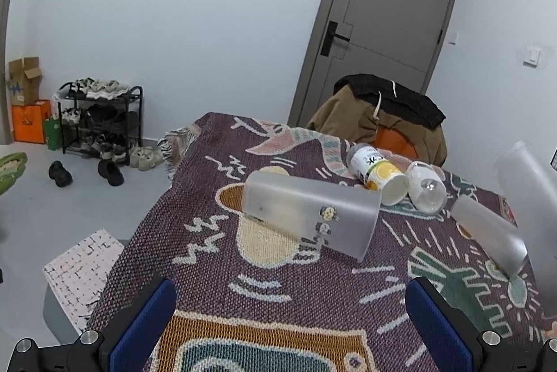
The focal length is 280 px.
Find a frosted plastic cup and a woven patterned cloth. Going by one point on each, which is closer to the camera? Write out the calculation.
Frosted plastic cup: pixel (336, 217), depth ~ 28.0 cm
Woven patterned cloth: pixel (290, 353), depth ~ 19.7 cm
Depths: 19.7 < 28.0
Answer: woven patterned cloth
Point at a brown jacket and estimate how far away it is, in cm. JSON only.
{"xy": [344, 116], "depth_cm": 106.2}
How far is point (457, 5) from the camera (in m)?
1.258
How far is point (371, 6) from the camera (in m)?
1.357
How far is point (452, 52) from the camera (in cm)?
136.3
